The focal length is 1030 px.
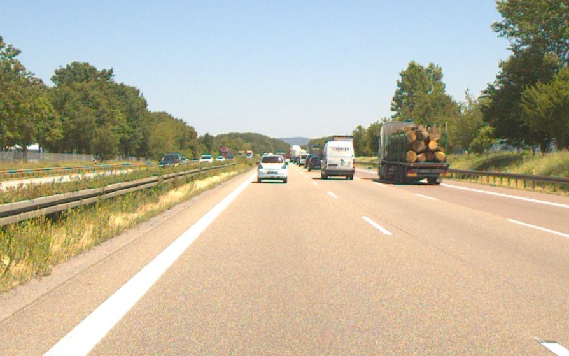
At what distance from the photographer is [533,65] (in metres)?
78.3

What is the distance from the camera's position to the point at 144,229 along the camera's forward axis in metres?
21.9

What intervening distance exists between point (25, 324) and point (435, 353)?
377 centimetres

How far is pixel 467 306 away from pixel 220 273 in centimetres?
390

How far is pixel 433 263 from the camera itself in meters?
15.0

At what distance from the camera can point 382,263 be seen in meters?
14.9

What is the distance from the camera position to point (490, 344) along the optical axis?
333 inches

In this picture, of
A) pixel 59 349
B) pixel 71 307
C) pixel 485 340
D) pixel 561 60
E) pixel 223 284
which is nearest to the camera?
pixel 59 349

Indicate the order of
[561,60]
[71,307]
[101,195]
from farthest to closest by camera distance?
[561,60], [101,195], [71,307]

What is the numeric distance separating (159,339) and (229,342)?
2.02 feet

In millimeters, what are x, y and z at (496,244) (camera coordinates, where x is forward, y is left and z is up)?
(18562, -3832, -1143)

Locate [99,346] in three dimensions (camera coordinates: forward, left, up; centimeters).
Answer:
(830, 148, -129)

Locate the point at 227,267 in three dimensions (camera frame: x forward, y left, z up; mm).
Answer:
(14137, 783, -1174)

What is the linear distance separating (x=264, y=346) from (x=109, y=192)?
57.4 feet

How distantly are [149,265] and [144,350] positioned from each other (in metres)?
6.30

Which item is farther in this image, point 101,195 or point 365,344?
point 101,195

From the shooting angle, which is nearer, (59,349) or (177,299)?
(59,349)

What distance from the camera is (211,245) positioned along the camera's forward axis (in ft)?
58.5

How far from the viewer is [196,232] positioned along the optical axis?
2027 cm

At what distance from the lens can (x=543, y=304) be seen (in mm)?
11057

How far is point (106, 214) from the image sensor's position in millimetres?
21556

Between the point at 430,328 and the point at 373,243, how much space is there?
8.90 metres

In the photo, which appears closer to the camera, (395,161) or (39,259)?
(39,259)
